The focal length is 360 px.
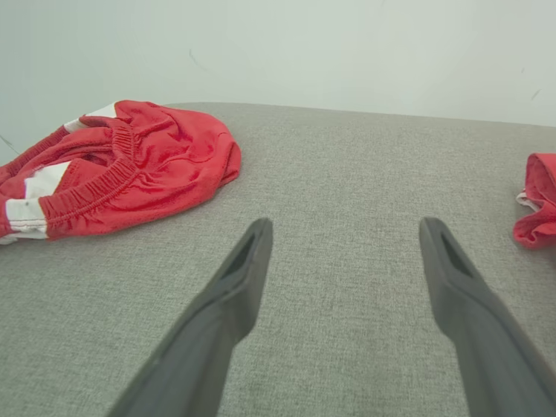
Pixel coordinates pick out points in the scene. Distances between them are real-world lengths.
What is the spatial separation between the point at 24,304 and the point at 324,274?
18.3 centimetres

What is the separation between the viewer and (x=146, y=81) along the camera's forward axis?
2.295ft

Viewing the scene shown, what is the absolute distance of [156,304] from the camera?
0.749 feet

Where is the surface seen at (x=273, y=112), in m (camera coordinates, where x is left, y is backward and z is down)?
(0.005, -0.470, -0.121)

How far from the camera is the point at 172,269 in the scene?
0.812ft

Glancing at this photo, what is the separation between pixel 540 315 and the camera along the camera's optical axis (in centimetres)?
18.5

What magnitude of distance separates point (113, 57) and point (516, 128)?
0.663 m

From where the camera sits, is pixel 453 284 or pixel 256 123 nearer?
pixel 453 284

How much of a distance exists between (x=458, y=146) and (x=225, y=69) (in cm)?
44.3

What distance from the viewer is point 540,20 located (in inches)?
19.25

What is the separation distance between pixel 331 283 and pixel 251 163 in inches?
6.35

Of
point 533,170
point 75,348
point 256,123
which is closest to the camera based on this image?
point 75,348

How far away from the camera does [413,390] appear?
169mm

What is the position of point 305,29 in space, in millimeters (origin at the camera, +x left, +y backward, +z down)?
(-44, -586, -286)

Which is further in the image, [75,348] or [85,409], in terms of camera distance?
[75,348]

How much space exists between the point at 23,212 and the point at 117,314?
0.312 ft

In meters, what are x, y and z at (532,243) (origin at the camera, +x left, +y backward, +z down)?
(-0.166, -0.212, 0.023)

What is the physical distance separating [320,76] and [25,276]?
0.505 m

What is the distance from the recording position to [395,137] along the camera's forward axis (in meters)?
0.376

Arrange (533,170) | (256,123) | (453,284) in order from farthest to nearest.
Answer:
(256,123), (533,170), (453,284)

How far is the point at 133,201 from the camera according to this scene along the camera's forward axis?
0.277 metres

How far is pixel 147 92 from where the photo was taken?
27.93 inches
